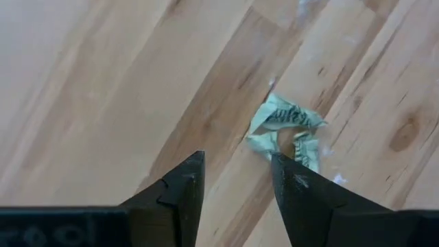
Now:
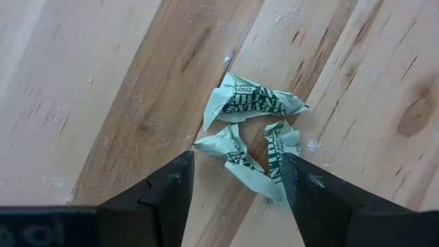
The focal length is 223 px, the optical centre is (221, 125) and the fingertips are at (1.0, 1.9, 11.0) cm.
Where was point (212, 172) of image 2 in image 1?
[253, 163]
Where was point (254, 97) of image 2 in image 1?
[290, 113]
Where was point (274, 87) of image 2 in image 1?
[304, 106]
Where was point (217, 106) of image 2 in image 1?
[263, 117]
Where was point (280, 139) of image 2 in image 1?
[304, 144]
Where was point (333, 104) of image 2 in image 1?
[344, 123]
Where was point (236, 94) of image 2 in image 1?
[277, 109]
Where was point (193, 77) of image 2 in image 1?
[246, 93]
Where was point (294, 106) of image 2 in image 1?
[317, 121]
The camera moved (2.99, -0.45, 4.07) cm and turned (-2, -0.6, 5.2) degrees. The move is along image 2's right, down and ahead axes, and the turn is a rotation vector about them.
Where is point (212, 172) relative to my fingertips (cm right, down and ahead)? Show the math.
Same point in image 1: (253, 163)
Lens distortion: small
Corrected for the turn = (253, 163) rotated by (2, 0.6, -5.2) degrees = (258, 152)
Shift in x = 258 - 212 = 46 px
Pixels from centre = 258 - 221 = 37 px
Depth = (focal length * move right - pixels from centre * move ahead) / shift = (223 * 2.99 - 37 * 4.07) / 46 = (666.77 - 150.59) / 46 = 516.18 / 46 = 11.2 cm
Right of the camera = (x - centre x) * depth / focal length = (212 - 221) * 11.2 / 223 = -0.5 cm
Down from the camera = (y - centre y) * depth / focal length = (172 - 125) * 11.2 / 223 = 2.4 cm
Offset = (right, down, depth) - fingertips = (-0.5, 2.4, 11.2) - (1.0, 1.9, 11.0) = (-1.5, 0.5, 0.2) cm
Between the fingers? yes
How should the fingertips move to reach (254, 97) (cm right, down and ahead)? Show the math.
Same point in image 1: (290, 113)
Lens distortion: small
Corrected for the turn = (290, 113) rotated by (2, 0.6, -5.2) degrees = (291, 99)
Shift in x = 291 - 254 = 37 px
Pixels from centre = 291 - 221 = 70 px
Depth = (focal length * move right - pixels from centre * move ahead) / shift = (223 * 2.99 - 70 * 4.07) / 37 = (666.77 - 284.9) / 37 = 381.87 / 37 = 10.3 cm
Right of the camera = (x - centre x) * depth / focal length = (254 - 221) * 10.3 / 223 = 1.5 cm
Down from the camera = (y - centre y) * depth / focal length = (97 - 125) * 10.3 / 223 = -1.3 cm
Offset = (right, down, depth) - fingertips = (1.5, -1.3, 10.3) - (1.0, 1.9, 11.0) = (0.5, -3.2, -0.7) cm
Between the fingers? no
